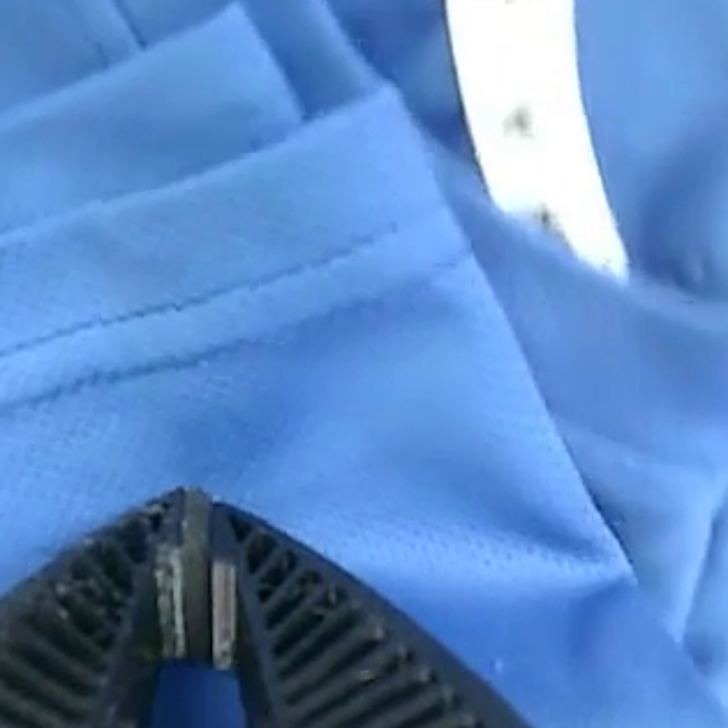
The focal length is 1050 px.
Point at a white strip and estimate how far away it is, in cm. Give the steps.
Pixel: (516, 52)
Endpoints: (454, 58), (575, 42)
Apparent size = sqrt((575 - 454)^2 + (58 - 42)^2) = 122 px
Real size: about 1.4 cm
Depth = focal length * real size / apparent size = 1050 * 1.4 / 122 = 12.0 cm
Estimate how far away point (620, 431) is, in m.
0.125
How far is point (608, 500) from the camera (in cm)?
12.6
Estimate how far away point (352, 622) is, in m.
0.103
